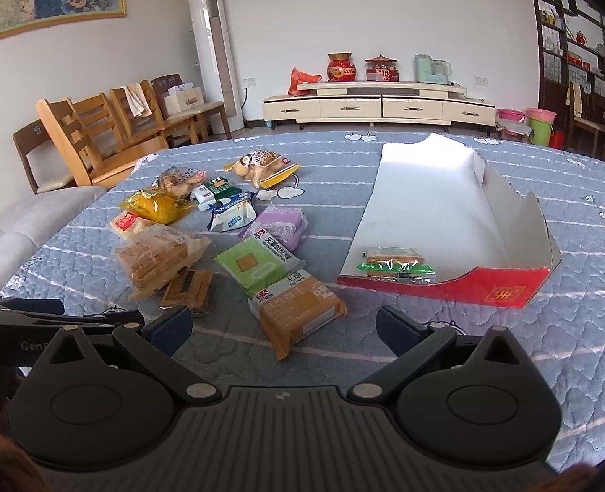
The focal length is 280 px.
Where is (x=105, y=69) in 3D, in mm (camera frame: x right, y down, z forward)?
(-1527, -1383, 1492)

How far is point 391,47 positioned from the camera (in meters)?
2.121

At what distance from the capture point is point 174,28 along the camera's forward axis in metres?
2.039

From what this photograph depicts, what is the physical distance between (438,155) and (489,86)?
8.942 feet

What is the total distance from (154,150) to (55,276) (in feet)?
3.041

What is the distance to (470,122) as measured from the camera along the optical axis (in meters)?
2.136

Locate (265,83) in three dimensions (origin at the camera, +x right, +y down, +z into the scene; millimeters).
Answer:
(-380, -1730, 2663)

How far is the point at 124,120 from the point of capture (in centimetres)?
169.1

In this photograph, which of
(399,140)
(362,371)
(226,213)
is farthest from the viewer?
(399,140)

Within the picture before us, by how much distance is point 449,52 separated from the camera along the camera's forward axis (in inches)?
77.92

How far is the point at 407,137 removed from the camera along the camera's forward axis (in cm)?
54.1

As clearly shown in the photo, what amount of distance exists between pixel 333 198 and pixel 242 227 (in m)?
0.122

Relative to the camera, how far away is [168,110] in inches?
81.07

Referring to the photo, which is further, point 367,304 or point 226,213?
point 226,213

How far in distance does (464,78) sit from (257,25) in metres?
2.155

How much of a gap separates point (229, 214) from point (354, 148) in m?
0.282

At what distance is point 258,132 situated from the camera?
273.0 cm

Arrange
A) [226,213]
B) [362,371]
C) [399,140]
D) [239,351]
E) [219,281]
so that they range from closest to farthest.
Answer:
[362,371]
[239,351]
[219,281]
[226,213]
[399,140]

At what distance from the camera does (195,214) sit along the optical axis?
404mm

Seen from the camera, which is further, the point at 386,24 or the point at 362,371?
the point at 386,24

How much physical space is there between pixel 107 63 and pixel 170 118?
0.774m

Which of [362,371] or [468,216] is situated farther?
[468,216]

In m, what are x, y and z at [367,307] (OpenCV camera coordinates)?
(0.056, 0.053, 0.235)
